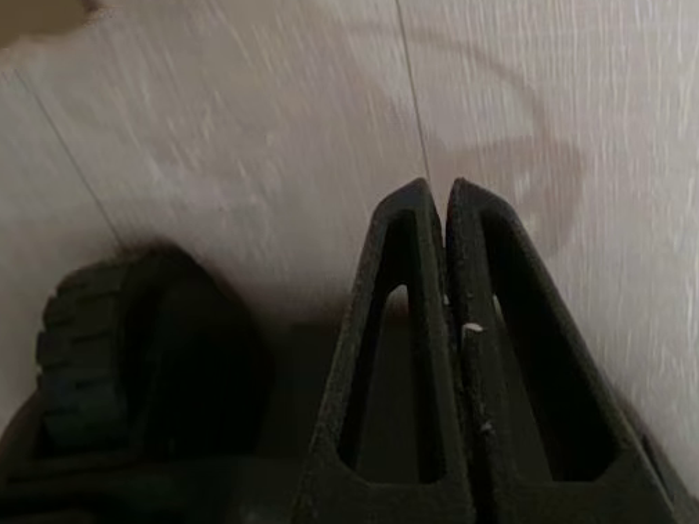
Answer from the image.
From where this photo was taken, how far away is pixel [298, 14] in m? Digits only. 0.419
If I'm looking through this camera, how far away is pixel [157, 36] in m? Digits only. 0.439
depth from camera for pixel [169, 132]
In m, please. Digits only. 0.486
Report the depth value at pixel [619, 138]. In m, please. Digits only. 0.458
